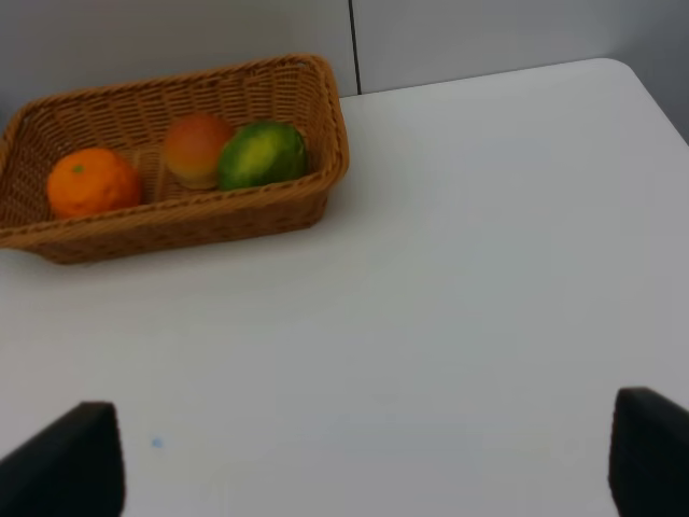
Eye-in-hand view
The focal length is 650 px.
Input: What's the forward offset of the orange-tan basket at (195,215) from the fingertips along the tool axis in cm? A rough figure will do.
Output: 36
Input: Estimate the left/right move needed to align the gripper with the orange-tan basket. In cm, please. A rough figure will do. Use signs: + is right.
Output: -11
